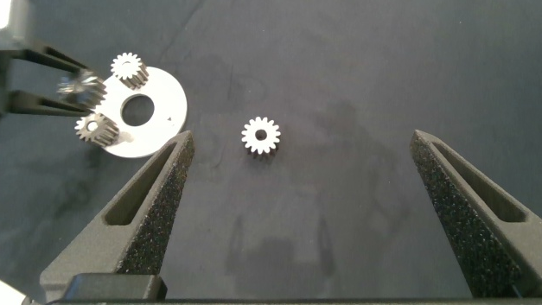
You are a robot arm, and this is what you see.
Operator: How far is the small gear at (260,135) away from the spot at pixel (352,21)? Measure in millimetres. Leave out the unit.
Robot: 246
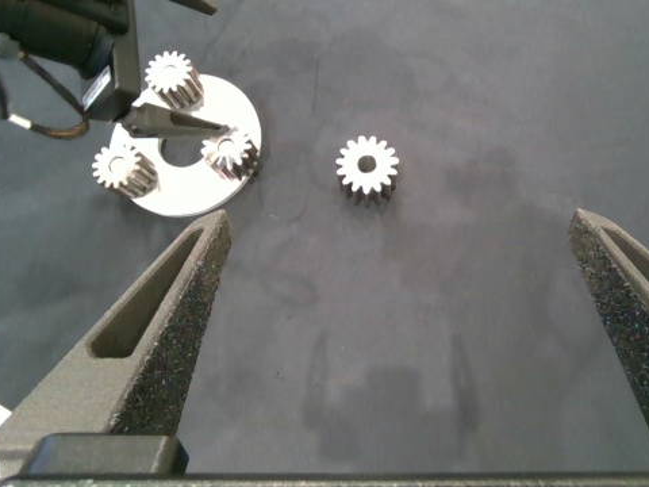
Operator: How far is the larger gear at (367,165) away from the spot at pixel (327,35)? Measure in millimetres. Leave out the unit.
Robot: 151
